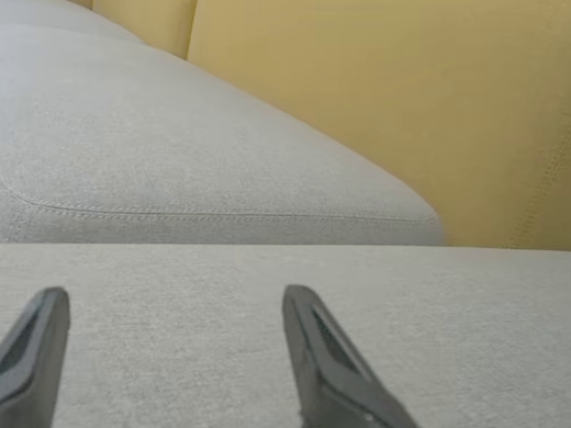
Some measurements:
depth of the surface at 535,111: 0.691 meters
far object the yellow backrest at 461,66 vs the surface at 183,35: the surface at 183,35
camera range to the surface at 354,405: 0.077 meters
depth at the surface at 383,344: 0.269 meters
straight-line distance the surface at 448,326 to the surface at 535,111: 0.465 meters
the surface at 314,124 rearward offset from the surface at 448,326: 0.712 meters
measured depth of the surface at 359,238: 0.610 meters
